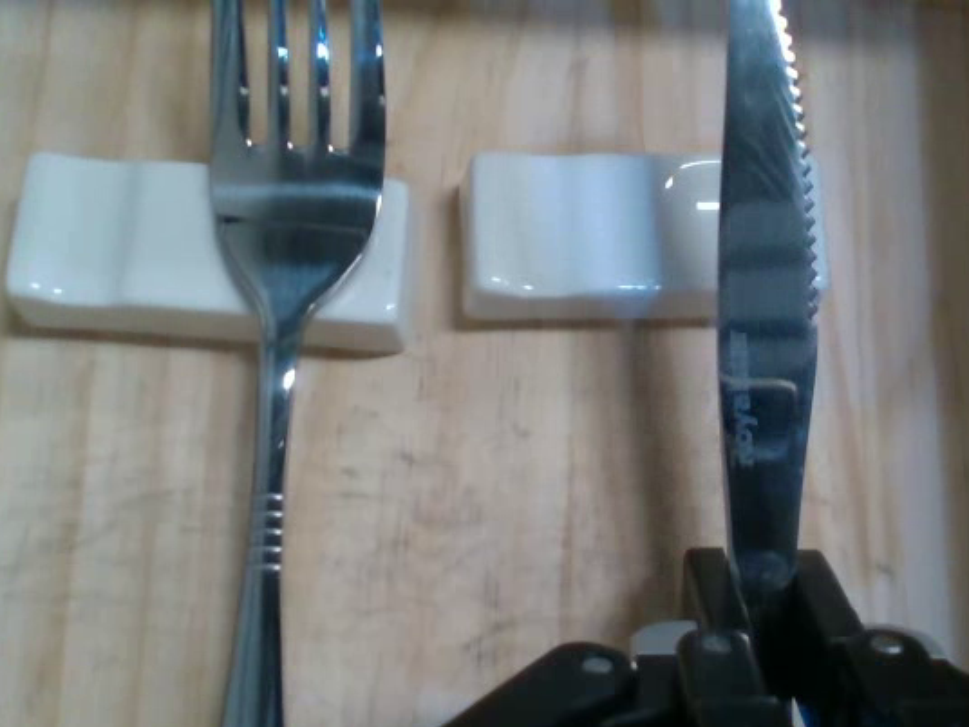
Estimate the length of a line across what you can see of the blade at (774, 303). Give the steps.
Real span: about 1.5 cm
Edge pixels: (718, 303), (816, 303)
Span in pixels = 816 - 718 = 98 px
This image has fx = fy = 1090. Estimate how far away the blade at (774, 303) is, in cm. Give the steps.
Depth = focal length * real span / span in pixels = 1090 * 1.5 / 98 = 16.7 cm
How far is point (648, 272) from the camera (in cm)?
22.6
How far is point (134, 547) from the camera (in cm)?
21.7
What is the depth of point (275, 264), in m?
0.213
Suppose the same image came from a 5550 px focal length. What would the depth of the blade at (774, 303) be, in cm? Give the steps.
Depth = focal length * real span / span in pixels = 5550 * 1.5 / 98 = 84.9 cm
